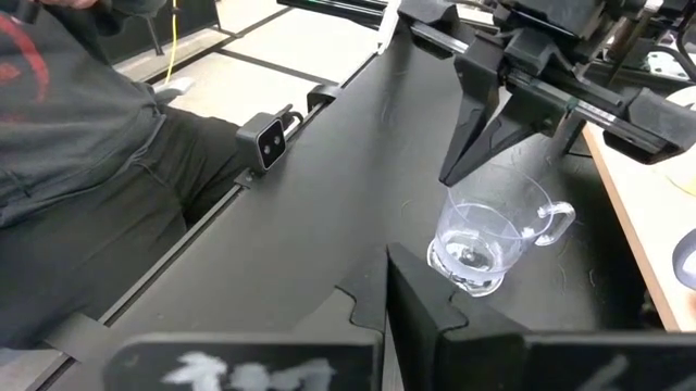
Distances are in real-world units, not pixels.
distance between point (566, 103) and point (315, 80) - 2.134m
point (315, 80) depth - 2.199m
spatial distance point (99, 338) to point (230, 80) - 2.157m
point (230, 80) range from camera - 2.169m
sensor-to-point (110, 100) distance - 0.634m
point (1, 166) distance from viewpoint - 0.521m
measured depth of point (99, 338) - 0.251m
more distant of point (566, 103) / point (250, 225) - Point (250, 225)
